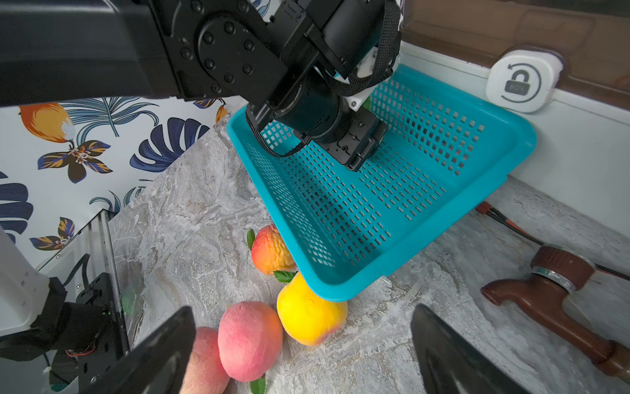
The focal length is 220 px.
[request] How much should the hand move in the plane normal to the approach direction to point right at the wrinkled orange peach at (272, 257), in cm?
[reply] Go 4.5 centimetres left and 11.4 centimetres down.
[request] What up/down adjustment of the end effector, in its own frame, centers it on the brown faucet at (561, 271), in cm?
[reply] You'd move 6.6 centimetres down.
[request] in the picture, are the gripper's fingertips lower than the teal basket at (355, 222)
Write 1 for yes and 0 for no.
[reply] 1.
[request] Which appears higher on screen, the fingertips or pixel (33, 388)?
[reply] In the frame, the fingertips appear higher than pixel (33, 388).
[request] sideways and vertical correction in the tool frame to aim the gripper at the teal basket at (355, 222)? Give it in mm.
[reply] Shift 74 millimetres right and 98 millimetres down.
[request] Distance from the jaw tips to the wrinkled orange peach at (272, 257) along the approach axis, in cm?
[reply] It's 16.2 centimetres.
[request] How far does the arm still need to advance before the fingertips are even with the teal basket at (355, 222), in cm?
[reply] Close to 21.8 centimetres.
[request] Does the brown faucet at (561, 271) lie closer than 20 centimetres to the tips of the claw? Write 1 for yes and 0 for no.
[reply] 0
